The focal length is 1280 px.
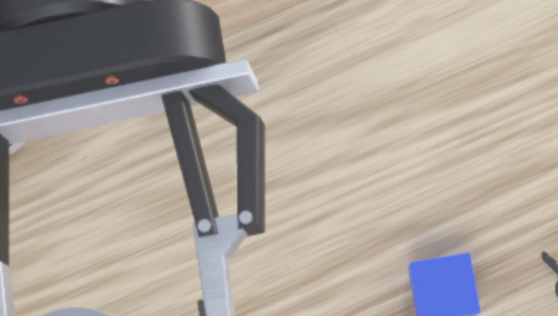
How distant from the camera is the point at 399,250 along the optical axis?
80.4cm

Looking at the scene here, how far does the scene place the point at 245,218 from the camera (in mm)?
452

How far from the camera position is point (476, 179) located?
808 millimetres

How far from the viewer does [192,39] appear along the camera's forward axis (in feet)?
1.52

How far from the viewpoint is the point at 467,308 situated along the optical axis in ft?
2.49
